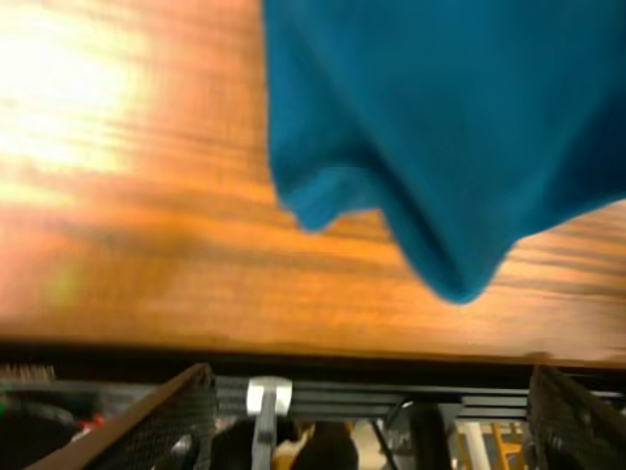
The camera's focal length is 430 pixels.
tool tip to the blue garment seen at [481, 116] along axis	78 millimetres
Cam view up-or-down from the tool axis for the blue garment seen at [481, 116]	Up
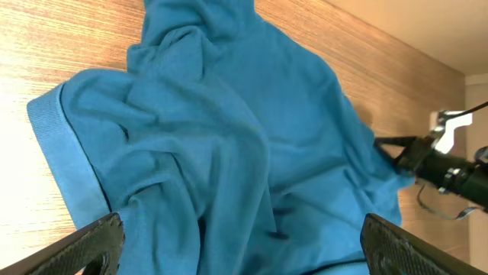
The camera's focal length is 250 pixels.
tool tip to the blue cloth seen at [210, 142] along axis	188 millimetres
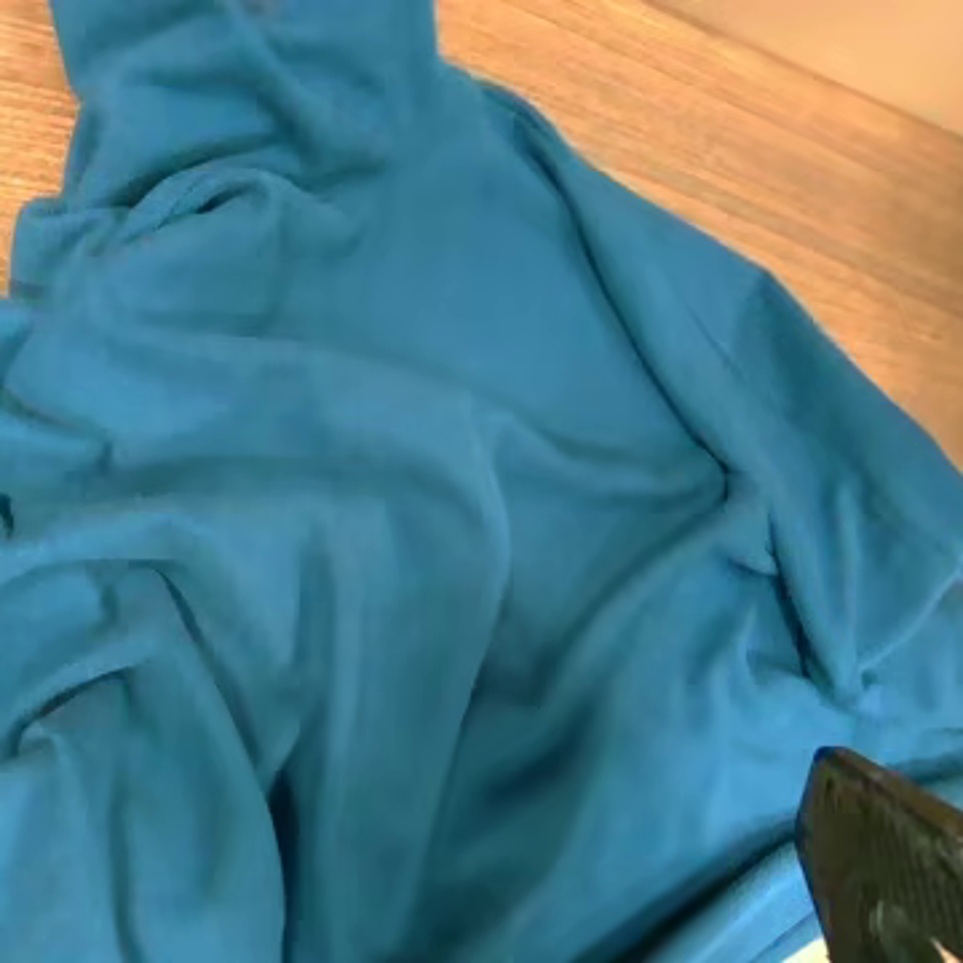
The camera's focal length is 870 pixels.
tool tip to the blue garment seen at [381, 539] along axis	204 millimetres
